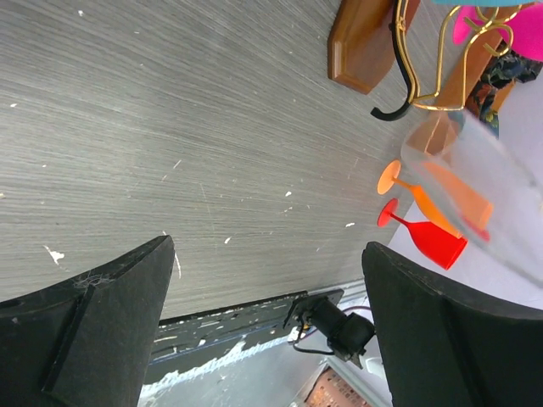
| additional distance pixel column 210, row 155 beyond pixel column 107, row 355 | 0.246 meters |
